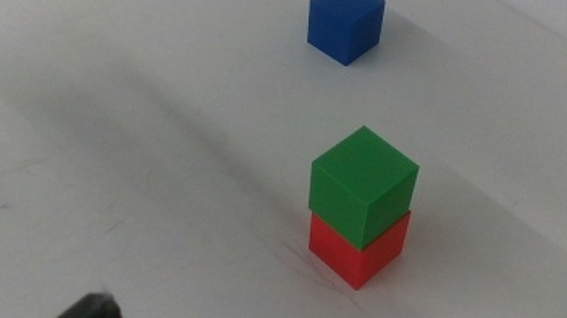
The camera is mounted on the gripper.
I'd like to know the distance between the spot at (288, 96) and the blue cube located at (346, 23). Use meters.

0.083

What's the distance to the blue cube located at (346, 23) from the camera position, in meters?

0.649

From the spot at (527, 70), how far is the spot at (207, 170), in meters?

0.317

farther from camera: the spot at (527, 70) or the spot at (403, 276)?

spot at (527, 70)

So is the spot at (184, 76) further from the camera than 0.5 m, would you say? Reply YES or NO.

YES

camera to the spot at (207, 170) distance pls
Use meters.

0.598

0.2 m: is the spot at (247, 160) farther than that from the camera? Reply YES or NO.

YES

